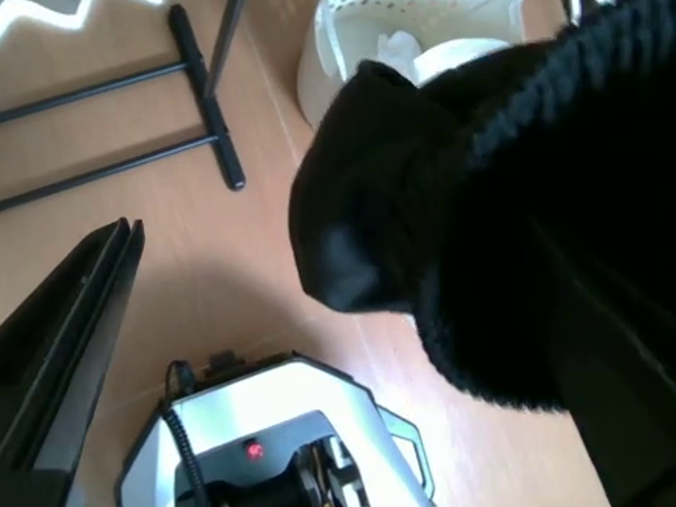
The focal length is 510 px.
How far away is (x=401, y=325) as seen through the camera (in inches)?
46.22

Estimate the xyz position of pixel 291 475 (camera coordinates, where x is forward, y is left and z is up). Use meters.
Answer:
(0.912, 0.086, -0.404)

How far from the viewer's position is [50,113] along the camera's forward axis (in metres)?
0.939

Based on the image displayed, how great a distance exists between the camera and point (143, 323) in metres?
0.992

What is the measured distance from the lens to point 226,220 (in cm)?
105.2

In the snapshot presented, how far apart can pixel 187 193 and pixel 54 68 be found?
35.6 centimetres

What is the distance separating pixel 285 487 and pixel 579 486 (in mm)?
817

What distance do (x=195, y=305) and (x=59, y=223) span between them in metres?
0.314

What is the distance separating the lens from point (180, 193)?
102.2cm

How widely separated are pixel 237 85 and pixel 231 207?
265 mm

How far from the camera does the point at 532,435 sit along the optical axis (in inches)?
50.05

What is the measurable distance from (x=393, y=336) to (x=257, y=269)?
34.6 centimetres

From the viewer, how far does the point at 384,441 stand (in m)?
0.948

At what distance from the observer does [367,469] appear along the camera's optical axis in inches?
37.26

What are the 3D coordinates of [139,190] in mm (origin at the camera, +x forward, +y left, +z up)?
(996, 405, 128)

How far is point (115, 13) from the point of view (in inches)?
38.89

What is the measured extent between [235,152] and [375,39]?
399 millimetres

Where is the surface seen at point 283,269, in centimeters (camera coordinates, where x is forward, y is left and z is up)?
(109.1, 12.0, -3.5)
